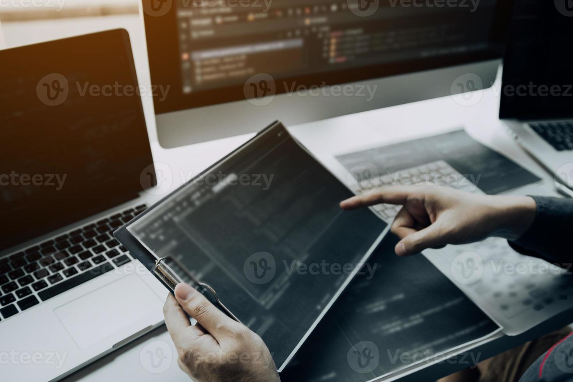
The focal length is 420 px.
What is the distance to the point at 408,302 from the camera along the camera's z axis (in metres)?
0.56

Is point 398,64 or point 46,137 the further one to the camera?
point 398,64

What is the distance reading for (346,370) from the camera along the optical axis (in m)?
0.48

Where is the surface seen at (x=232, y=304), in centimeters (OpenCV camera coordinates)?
(-6, 13, 47)

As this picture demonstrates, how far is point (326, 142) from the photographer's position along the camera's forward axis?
2.95 ft

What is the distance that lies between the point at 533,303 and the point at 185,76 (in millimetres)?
595

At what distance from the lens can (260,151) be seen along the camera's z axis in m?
0.62

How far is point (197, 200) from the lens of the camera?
1.76 ft

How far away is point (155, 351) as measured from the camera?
0.50m

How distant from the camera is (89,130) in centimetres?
62

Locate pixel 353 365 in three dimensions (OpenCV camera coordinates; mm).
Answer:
(77, 201, 482)

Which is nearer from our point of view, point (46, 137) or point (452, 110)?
point (46, 137)

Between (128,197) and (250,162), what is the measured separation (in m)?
0.24

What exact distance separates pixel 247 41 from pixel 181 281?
1.34 ft

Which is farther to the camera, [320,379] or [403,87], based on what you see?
[403,87]

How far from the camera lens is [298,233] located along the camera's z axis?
1.89 feet

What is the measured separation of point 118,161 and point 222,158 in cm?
20

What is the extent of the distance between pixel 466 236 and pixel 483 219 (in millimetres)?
35

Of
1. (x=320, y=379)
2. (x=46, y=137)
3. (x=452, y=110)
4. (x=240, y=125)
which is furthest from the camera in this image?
(x=452, y=110)

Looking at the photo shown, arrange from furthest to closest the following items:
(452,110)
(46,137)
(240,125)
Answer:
(452,110)
(240,125)
(46,137)

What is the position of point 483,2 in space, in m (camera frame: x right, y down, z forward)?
(0.37, -0.36, 0.80)

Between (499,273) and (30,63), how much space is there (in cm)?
70

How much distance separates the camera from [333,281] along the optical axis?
0.55 metres
